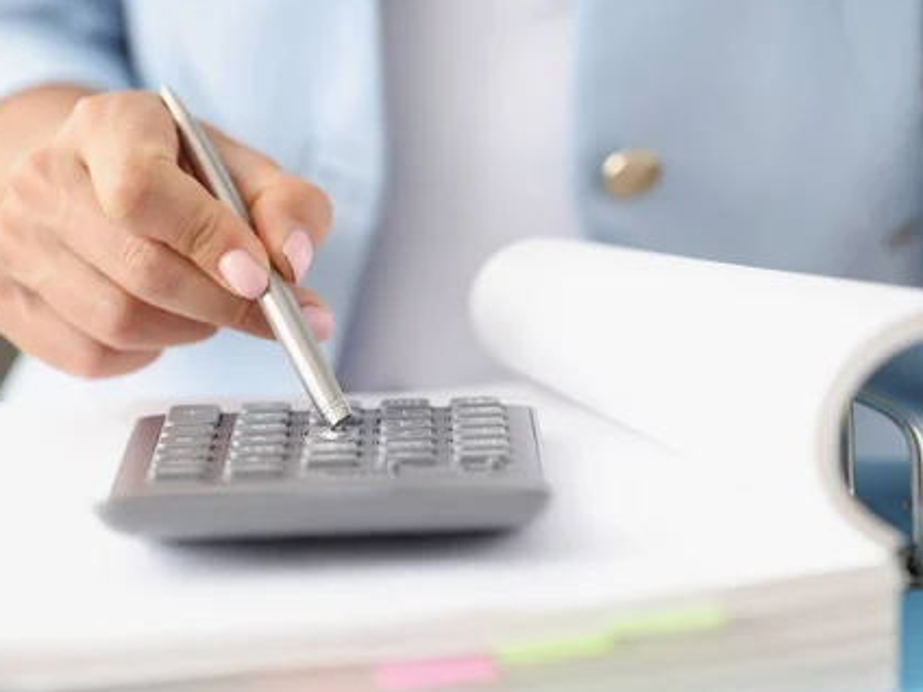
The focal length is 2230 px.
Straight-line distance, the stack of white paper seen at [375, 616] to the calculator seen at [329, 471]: 6.5 cm.
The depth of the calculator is 52.4 cm.
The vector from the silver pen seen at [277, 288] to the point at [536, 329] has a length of 10.5 cm.
